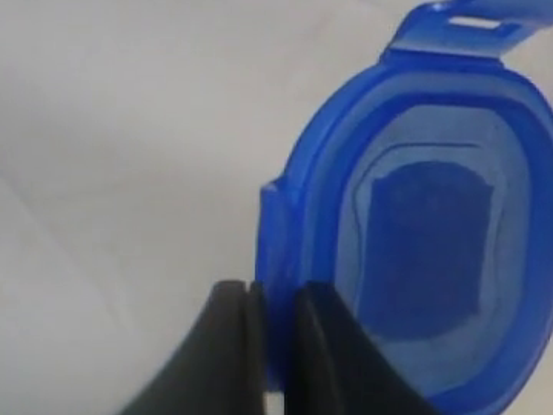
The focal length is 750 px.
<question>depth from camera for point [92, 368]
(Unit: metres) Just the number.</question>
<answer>0.419</answer>
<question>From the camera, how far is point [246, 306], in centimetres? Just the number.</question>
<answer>11.3</answer>
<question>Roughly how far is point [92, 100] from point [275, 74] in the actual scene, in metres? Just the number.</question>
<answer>0.109</answer>
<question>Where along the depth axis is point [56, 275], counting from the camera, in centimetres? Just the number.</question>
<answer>41.3</answer>
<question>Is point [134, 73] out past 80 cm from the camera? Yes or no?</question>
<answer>No</answer>
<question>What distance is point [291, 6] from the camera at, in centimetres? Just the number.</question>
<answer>45.6</answer>
